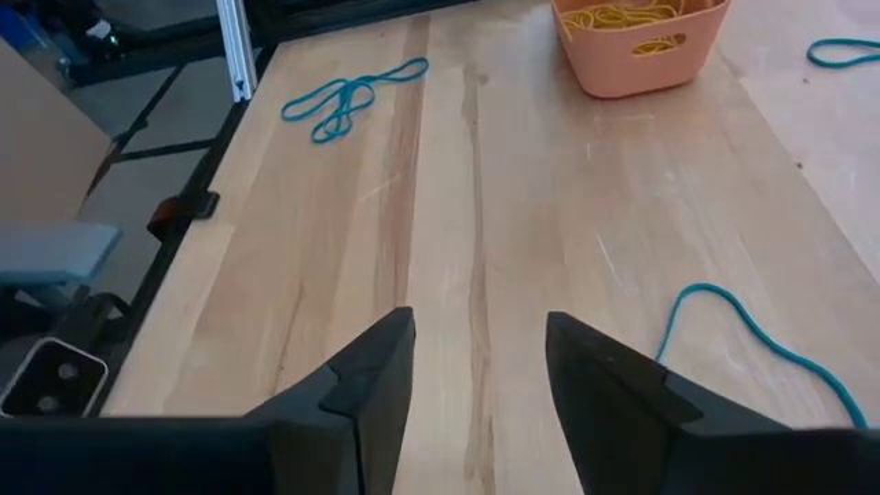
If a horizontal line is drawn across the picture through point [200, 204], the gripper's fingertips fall below it.
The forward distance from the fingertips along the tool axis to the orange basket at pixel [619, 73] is 24 centimetres.
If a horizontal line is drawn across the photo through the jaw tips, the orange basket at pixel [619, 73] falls above it.
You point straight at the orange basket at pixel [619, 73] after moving 11 centimetres to the right and 6 centimetres up.
